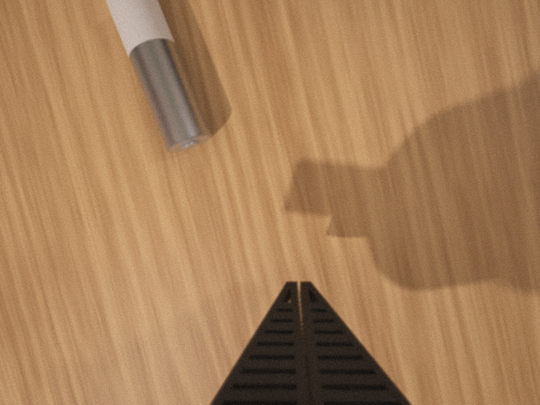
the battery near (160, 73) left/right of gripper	Left
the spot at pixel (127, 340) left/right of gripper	Left
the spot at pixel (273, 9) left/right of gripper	Left
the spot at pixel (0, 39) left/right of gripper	Left
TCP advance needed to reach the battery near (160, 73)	51 millimeters
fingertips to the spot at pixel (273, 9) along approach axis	78 millimeters
